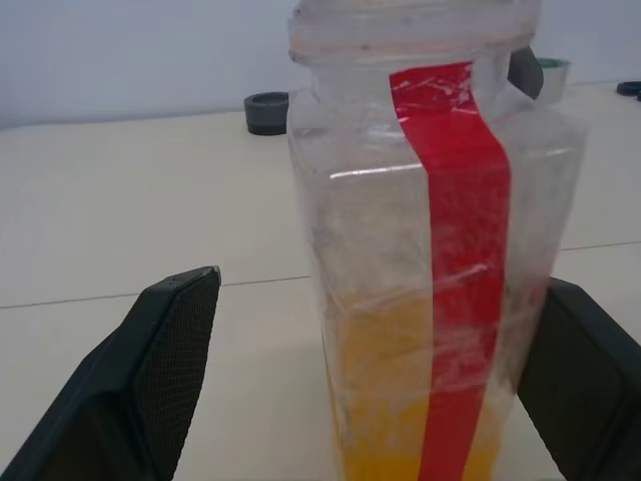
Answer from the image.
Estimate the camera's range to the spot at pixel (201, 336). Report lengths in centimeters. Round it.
Approx. 9 cm.

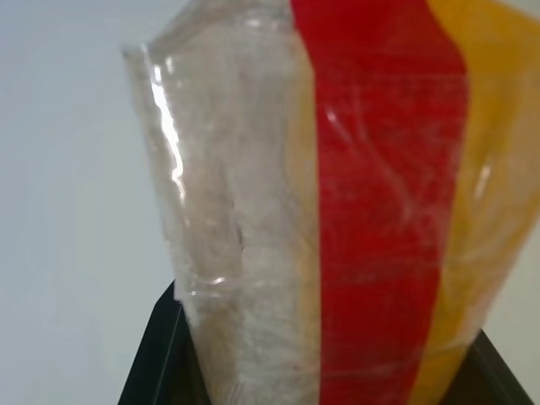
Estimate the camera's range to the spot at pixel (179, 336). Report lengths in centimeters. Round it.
Approx. 6 cm.

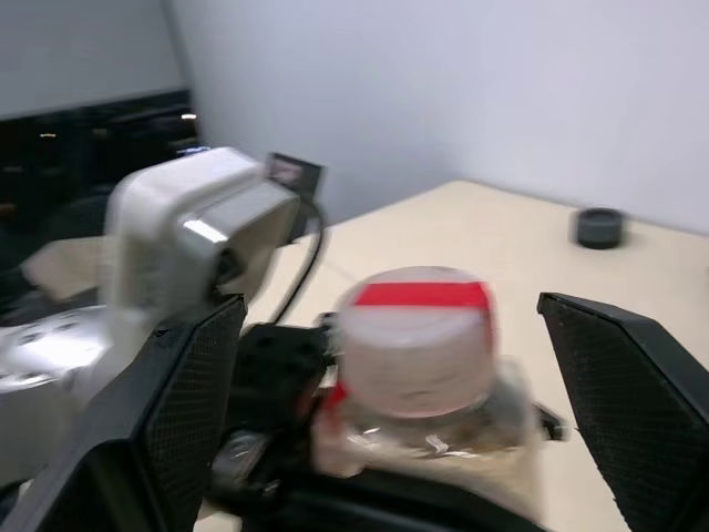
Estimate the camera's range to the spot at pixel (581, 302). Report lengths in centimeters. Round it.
Approx. 9 cm.

